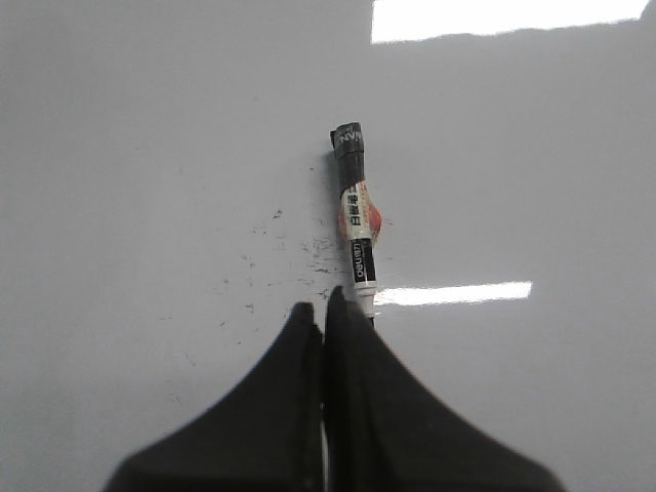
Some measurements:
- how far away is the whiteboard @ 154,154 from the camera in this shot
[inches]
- 14.4 inches.
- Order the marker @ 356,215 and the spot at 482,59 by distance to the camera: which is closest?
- The marker @ 356,215.
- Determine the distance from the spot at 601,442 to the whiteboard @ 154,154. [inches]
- 14.1 inches.
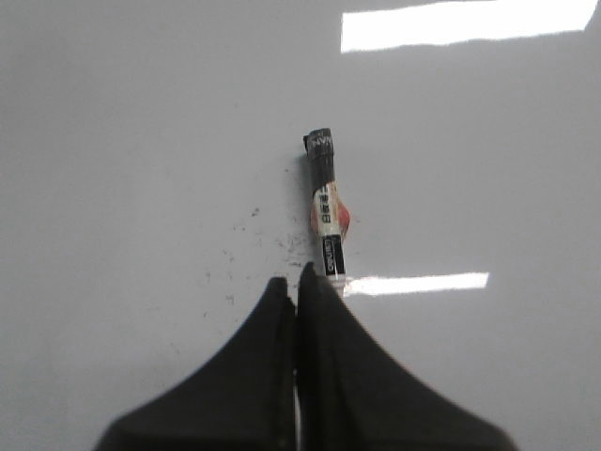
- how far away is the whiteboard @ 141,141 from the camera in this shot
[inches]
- 14.7 inches.
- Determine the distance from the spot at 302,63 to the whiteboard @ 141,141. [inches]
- 5.8 inches.
